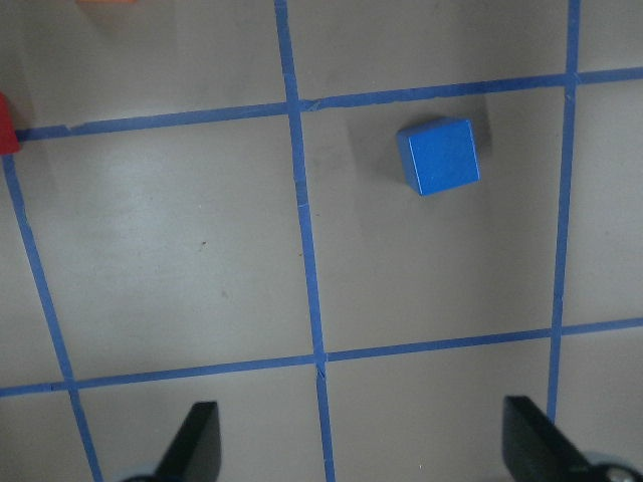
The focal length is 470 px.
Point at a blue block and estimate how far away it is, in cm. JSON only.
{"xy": [438, 148], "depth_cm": 35.7}
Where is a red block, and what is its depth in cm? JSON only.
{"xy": [10, 146], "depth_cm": 37.9}
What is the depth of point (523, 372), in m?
0.479
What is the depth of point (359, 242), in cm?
43.0
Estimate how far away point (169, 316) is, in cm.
44.2
